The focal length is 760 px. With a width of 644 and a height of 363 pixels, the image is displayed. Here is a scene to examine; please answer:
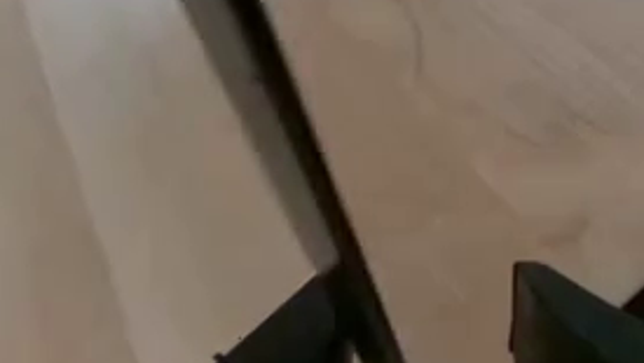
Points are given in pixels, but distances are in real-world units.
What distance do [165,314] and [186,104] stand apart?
80mm

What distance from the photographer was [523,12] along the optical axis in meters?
0.232

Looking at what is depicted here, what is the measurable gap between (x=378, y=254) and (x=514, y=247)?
34mm

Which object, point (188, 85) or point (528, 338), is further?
point (188, 85)

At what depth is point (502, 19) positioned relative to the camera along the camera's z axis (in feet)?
0.766

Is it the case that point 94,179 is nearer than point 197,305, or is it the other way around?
point 197,305

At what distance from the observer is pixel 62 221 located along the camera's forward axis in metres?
0.233

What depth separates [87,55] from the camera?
0.945 feet

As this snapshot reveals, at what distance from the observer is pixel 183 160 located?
0.235m

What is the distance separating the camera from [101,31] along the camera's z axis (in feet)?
0.968

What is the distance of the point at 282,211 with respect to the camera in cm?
20.9

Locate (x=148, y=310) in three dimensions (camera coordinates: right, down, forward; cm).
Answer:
(-4.5, 3.4, 20.1)

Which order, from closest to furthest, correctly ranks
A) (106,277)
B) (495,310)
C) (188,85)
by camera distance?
(495,310)
(106,277)
(188,85)

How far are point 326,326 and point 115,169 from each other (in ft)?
0.561

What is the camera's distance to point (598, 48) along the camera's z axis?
0.214 meters

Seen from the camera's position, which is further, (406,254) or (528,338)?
(406,254)

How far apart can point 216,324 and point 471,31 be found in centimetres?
11.8

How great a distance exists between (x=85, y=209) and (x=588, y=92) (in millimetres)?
151

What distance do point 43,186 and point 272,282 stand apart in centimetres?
9.5

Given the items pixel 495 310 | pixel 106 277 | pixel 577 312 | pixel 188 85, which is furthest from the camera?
pixel 188 85

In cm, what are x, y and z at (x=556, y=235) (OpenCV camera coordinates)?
(5.6, 1.3, 17.9)

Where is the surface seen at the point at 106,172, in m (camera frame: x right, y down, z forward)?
(-0.067, -0.003, 0.241)

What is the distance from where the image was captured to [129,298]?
20.5 cm
